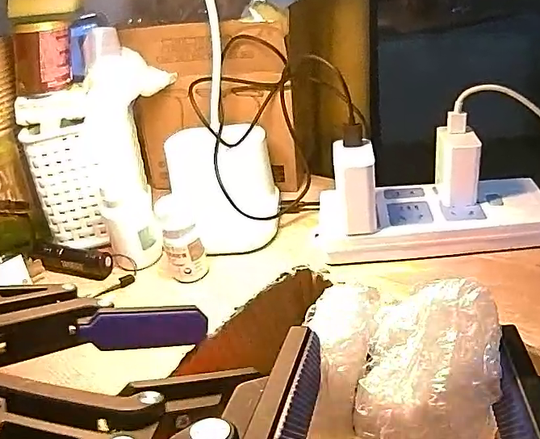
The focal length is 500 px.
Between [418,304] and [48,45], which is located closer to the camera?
[418,304]

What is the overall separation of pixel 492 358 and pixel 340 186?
0.260 m

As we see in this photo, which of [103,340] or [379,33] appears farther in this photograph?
[379,33]

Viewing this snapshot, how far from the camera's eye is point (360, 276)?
0.364 metres

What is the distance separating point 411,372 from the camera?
0.100 m

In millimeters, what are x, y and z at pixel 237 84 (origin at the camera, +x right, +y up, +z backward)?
(-32, 121, -440)

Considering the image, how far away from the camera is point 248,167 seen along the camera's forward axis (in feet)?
1.374

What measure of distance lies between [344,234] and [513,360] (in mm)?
279

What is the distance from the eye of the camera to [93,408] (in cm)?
13.7

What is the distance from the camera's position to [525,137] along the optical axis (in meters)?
0.577

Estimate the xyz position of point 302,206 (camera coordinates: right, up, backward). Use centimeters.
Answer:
(2.9, 1.1, -45.4)

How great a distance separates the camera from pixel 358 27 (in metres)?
0.470

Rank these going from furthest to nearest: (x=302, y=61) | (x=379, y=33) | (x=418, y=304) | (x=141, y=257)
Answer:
(x=379, y=33) → (x=302, y=61) → (x=141, y=257) → (x=418, y=304)

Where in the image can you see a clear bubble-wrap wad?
(417, 366)

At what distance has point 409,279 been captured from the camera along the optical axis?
0.351m

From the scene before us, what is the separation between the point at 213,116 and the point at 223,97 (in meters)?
0.029

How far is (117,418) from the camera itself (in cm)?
13.8

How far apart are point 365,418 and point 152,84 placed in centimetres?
38.5
